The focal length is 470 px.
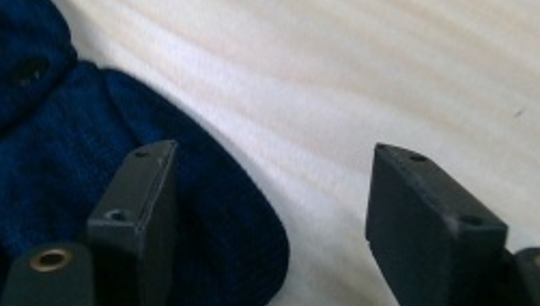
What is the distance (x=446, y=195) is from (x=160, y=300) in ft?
0.166

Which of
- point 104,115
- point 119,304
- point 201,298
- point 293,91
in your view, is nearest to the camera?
point 119,304

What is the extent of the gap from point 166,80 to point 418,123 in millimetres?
76

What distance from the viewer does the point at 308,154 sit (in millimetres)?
134

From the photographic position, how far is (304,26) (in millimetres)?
150

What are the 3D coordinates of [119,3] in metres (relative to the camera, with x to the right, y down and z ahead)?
(-0.052, -0.051, 0.155)

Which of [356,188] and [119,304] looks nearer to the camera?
[119,304]

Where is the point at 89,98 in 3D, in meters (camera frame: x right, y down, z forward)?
(-0.050, -0.015, 0.125)

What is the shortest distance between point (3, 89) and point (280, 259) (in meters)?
0.091

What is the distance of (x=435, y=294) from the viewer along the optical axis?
7.5cm

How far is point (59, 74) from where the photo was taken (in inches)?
5.22

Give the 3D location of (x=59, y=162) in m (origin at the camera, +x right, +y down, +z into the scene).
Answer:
(-0.054, 0.002, 0.115)

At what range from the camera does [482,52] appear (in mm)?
145

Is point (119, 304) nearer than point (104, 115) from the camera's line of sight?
Yes

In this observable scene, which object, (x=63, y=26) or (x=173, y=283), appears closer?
(x=173, y=283)

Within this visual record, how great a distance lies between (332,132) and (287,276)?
4.3 centimetres

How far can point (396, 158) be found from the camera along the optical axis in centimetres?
9.3

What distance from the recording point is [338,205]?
129 mm

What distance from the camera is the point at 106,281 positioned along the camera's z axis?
0.224ft

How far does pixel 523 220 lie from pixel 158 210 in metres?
0.098

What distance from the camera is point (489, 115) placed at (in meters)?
0.138

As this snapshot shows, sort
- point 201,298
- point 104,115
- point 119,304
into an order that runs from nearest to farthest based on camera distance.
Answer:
point 119,304 → point 201,298 → point 104,115

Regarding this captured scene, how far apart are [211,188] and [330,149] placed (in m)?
0.042
